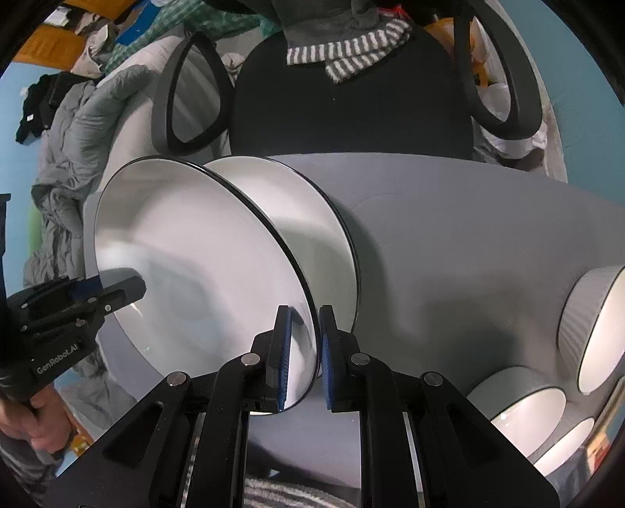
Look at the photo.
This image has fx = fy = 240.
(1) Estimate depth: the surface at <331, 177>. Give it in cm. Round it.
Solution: 16 centimeters
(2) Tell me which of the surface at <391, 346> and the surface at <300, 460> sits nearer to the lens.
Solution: the surface at <391, 346>
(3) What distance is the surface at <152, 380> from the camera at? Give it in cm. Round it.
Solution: 26 centimeters
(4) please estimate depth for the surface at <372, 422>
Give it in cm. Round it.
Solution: 5 centimeters
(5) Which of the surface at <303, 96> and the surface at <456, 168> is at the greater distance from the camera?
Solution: the surface at <303, 96>
